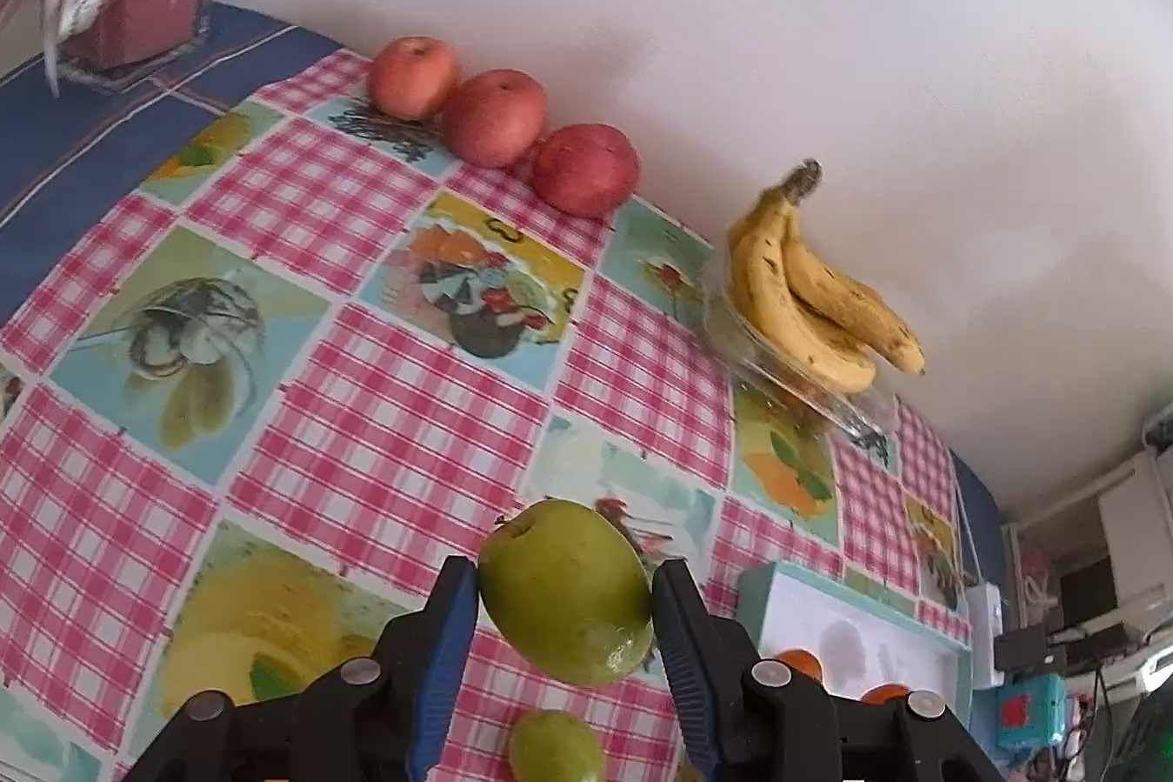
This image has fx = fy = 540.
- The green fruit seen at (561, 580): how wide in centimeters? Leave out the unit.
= 3.4
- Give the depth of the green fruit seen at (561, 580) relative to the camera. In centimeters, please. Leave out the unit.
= 10.5
